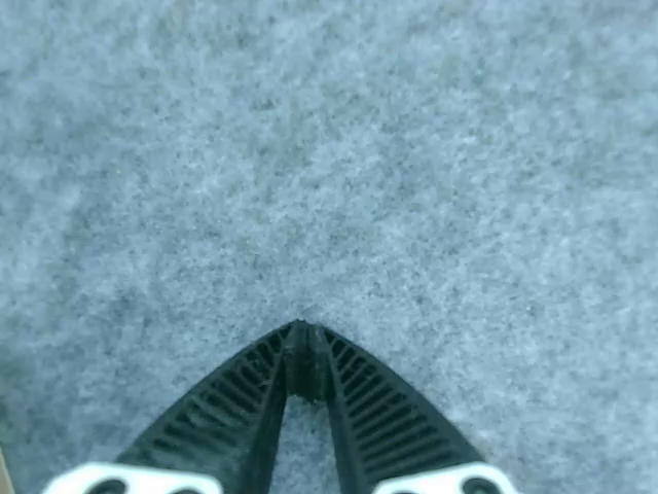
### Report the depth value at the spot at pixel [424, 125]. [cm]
11.1 cm, roughly.

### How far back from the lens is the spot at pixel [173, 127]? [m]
Around 0.118 m.

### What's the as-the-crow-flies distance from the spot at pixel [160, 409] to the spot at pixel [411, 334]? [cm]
6.9 cm or so.

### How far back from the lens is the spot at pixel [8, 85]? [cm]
I'd say 12.2 cm.

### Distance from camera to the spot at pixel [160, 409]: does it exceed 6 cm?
yes

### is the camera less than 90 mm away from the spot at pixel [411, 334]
no

